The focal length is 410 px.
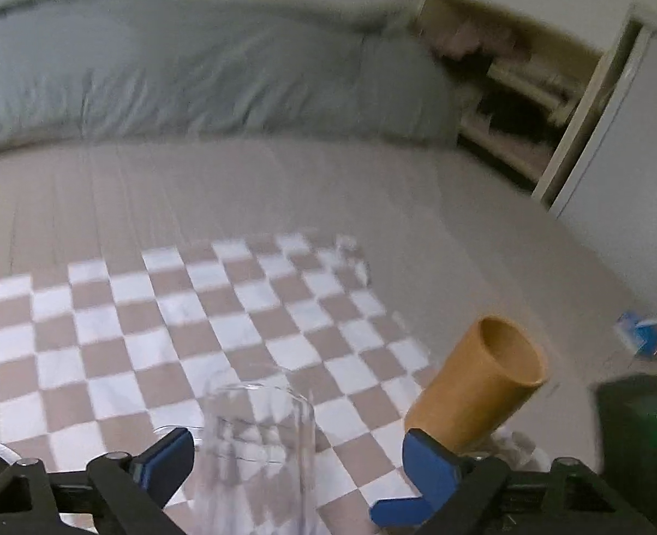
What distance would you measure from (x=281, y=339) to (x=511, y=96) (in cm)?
153.7

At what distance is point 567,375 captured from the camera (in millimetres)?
576

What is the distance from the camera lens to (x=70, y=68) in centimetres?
66.8

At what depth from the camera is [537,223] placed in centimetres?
111.3

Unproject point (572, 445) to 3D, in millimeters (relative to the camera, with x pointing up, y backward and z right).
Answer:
(-226, -451, 346)

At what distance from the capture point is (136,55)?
77.0 centimetres

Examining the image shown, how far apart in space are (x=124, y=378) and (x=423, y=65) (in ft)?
4.665

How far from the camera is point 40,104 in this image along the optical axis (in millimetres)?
636

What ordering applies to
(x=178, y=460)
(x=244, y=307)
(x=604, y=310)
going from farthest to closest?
(x=604, y=310) → (x=244, y=307) → (x=178, y=460)

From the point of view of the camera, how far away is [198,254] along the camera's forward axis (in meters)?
0.420

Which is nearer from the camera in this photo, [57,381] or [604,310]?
[57,381]

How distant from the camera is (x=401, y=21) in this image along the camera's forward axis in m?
1.363

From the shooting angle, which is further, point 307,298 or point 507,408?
point 307,298

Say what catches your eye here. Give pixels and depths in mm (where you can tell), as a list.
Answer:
- checked cloth (93,335): 297 mm
- clear cup (258,447)

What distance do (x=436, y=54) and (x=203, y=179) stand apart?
1175 mm

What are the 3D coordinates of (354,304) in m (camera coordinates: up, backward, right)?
(-0.039, -0.434, 0.028)

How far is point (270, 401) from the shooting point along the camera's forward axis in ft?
1.002

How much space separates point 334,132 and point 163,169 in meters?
0.539
